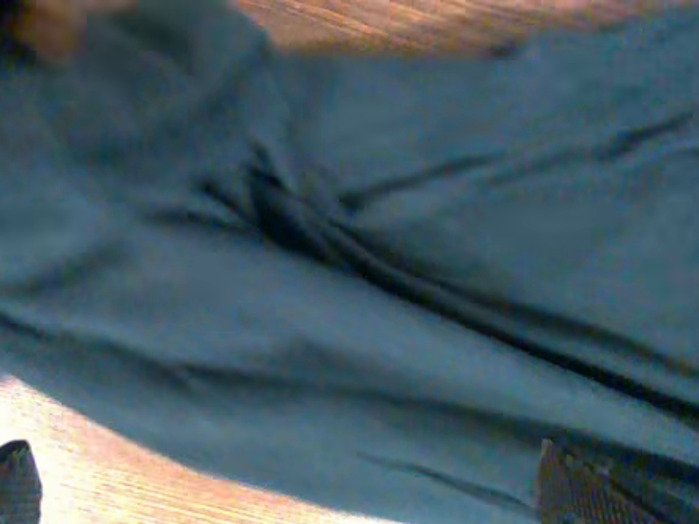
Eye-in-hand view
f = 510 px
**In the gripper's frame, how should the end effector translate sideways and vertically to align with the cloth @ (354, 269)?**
right: 2.9 centimetres, then down: 2.2 centimetres

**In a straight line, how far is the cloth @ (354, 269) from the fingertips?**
14.2 centimetres

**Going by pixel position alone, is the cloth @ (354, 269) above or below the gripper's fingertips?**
above

